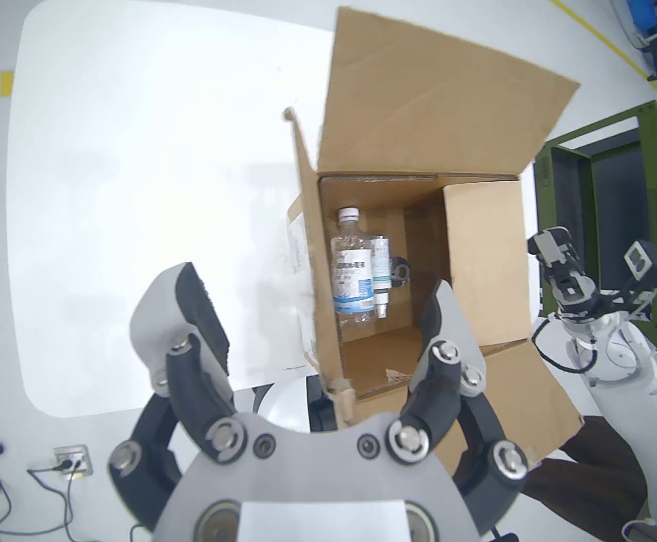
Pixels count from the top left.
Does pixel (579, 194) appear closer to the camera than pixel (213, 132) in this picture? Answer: no
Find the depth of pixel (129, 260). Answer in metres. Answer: 0.321
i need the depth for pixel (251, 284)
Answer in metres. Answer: 0.374
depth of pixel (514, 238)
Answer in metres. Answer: 0.337
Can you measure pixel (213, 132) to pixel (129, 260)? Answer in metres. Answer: 0.217
